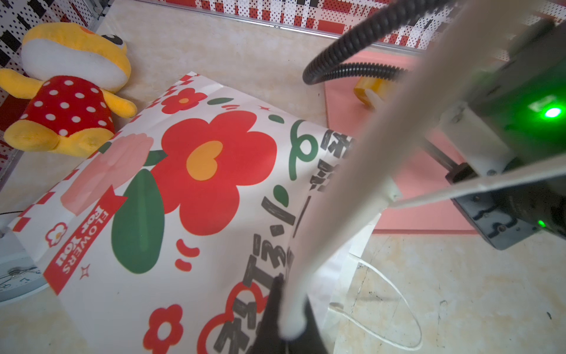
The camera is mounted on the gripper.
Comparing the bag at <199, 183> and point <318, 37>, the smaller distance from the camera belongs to the bag at <199, 183>.
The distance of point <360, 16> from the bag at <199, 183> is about 55 centimeters.
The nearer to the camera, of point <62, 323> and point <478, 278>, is point <62, 323>.
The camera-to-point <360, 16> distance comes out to 48 centimeters.
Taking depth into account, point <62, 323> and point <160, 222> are 20 centimeters apart.
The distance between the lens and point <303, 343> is 6 centimeters.
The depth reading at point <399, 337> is 26 centimeters.
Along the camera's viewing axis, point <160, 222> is 15 centimeters out.
